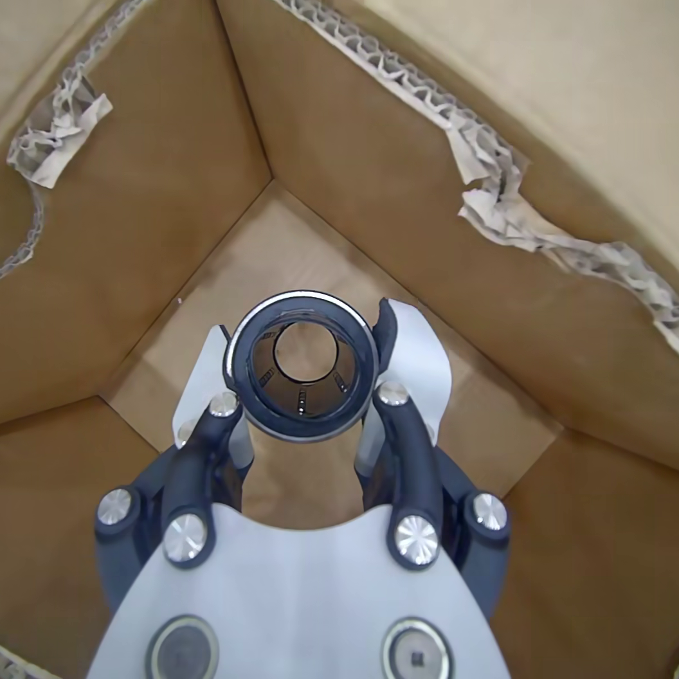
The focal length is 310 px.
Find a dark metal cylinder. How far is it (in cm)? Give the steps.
Position in the image: (243, 370)
Edge pixels: (262, 301), (345, 430)
Size in pixels = sqrt((345 - 262)^2 + (430 - 301)^2) = 153 px
Actual size ≈ 4.7 cm
Distance = focal length * actual size / size in pixels = 310 * 4.7 / 153 = 9.5 cm
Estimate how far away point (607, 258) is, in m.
0.077
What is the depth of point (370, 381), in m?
0.088
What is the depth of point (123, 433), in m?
0.222
